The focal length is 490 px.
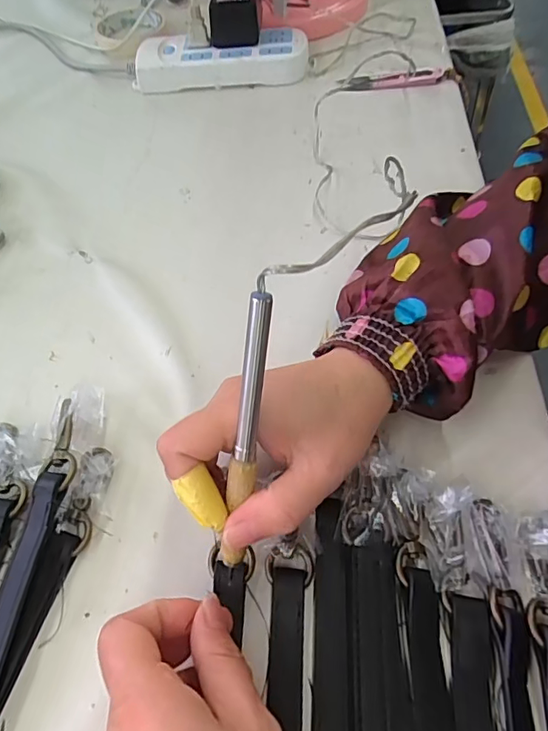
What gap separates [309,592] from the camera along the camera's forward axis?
246mm

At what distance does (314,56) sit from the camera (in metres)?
0.52

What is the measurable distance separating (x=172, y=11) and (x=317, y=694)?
716 millimetres

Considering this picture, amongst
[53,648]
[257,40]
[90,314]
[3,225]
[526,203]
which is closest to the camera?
[53,648]

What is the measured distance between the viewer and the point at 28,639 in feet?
0.78

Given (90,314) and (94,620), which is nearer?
(94,620)

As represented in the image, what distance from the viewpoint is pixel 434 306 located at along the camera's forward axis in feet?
0.82

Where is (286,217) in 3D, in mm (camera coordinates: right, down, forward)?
(10, -124, 398)

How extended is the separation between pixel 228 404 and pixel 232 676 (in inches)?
4.03

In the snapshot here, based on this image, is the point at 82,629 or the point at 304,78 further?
the point at 304,78

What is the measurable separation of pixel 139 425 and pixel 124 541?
0.07m

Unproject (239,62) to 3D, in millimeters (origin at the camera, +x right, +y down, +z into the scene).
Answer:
(-36, -318, 488)

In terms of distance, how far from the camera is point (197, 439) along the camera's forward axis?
20.5 centimetres

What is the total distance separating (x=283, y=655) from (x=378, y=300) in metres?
0.18

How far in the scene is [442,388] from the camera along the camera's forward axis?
26.4 centimetres

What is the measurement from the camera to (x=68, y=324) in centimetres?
34.0

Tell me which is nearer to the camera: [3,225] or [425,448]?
[425,448]

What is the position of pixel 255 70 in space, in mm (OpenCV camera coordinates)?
(-19, -311, 491)

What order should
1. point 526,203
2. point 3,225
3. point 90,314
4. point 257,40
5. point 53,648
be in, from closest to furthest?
point 53,648, point 526,203, point 90,314, point 3,225, point 257,40

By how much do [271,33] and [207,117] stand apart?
119 mm

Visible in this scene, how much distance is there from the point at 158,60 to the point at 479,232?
40.6 cm

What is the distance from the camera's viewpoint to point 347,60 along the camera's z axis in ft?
1.70

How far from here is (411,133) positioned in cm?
44.2
